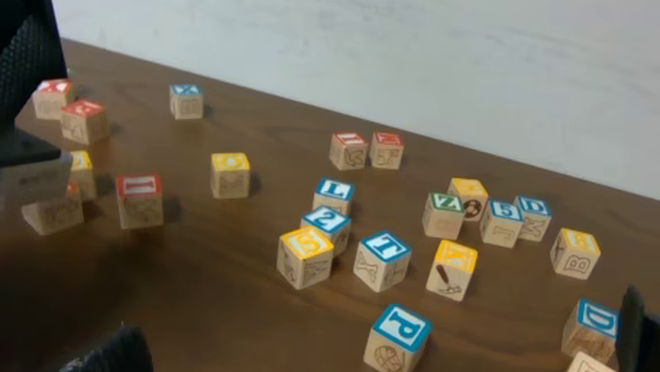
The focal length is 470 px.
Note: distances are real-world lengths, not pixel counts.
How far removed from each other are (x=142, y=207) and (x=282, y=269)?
120 mm

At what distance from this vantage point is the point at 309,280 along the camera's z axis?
0.347 metres

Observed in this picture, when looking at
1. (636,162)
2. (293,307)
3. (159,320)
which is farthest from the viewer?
(636,162)

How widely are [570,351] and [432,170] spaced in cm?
26.5

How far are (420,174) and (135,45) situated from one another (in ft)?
1.489

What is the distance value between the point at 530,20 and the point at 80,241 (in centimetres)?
49.6

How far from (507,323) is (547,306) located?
48 mm

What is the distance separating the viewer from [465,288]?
350 millimetres

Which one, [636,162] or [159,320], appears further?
[636,162]

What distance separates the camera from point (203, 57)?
67.1 centimetres

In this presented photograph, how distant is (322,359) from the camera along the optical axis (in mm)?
298

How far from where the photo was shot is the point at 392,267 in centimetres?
34.8

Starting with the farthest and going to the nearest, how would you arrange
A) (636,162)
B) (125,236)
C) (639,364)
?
(636,162)
(125,236)
(639,364)

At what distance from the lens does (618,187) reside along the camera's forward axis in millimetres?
569

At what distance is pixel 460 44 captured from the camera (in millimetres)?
554

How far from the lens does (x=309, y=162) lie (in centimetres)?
51.3

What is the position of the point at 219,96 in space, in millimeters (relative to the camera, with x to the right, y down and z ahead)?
(-142, -117, 631)

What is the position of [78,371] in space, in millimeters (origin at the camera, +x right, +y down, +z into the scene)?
(-39, 29, 78)

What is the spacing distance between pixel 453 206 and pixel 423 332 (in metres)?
0.159

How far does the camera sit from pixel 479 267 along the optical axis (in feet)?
1.306

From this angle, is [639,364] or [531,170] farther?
[531,170]

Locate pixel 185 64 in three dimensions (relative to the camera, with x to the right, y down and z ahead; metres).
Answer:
(-0.199, -0.171, 0.685)

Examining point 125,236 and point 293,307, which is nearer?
point 293,307
